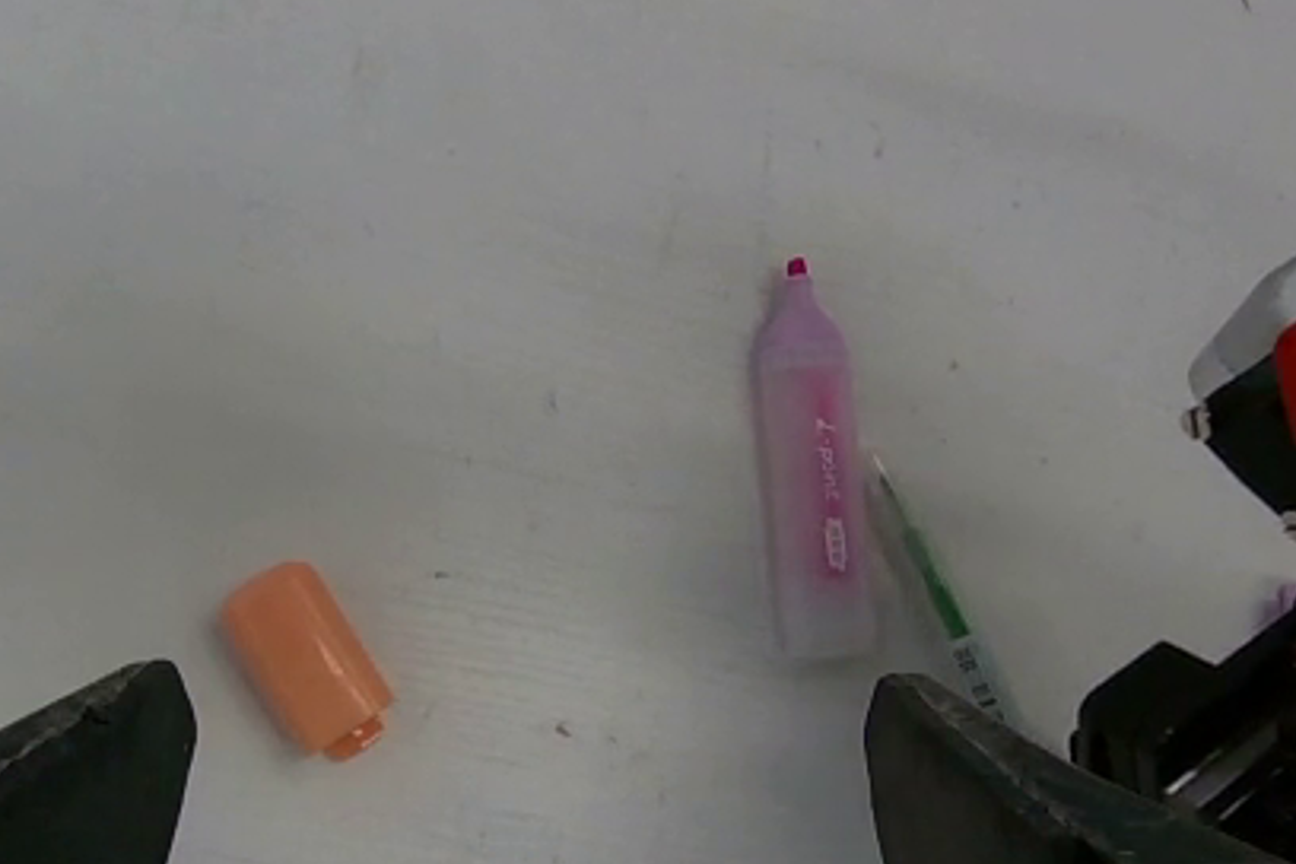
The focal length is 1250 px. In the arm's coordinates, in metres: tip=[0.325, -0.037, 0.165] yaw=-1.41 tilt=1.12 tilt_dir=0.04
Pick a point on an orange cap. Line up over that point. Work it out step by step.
Orange cap: at (319, 681)
Where the gripper would land: (392, 764)
Offset right in the image ~ -0.018 m
Offset up in the image ~ 0.016 m
Image right, in the arm's axes = (cos(yaw), sin(yaw)) = (cos(-1.41), sin(-1.41)) = (0.160, -0.987)
Image up, in the arm's axes = (-sin(yaw), cos(yaw)) = (0.987, 0.160)
Move = offset right * image right + offset up * image up = -0.018 * (0.160, -0.987) + 0.016 * (0.987, 0.160) = (0.013, 0.020) m
New position = tip + move = (0.325, -0.037) + (0.013, 0.020) = (0.338, -0.017) m
Length of the move = sqrt(0.013**2 + 0.020**2) = 0.024 m
Lined up already (within 0.02 m)? 0.024 >= 0.02, so no
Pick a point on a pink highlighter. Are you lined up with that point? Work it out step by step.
Pink highlighter: at (821, 560)
Where the gripper would land: (392, 764)
Offset right in the image ~ 0.102 m
Offset up in the image ~ 0.050 m
Image right, in the arm's axes = (cos(yaw), sin(yaw)) = (cos(-1.41), sin(-1.41)) = (0.160, -0.987)
Image up, in the arm's axes = (-sin(yaw), cos(yaw)) = (0.987, 0.160)
Move = offset right * image right + offset up * image up = 0.102 * (0.160, -0.987) + 0.050 * (0.987, 0.160) = (0.066, -0.093) m
New position = tip + move = (0.325, -0.037) + (0.066, -0.093) = (0.391, -0.130) m
Length of the move = sqrt(0.066**2 + (-0.093)**2) = 0.114 m
Lined up (within 0.02 m)? 0.114 >= 0.02, so no
